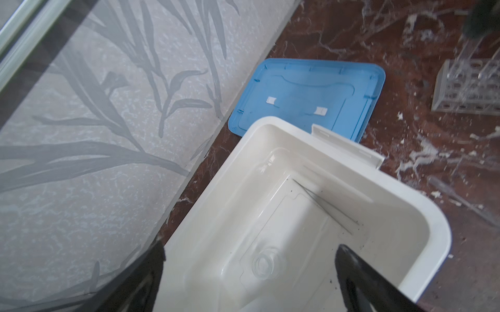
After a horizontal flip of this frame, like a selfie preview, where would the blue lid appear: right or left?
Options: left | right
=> left
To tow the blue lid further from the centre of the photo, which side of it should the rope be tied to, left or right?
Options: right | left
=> right
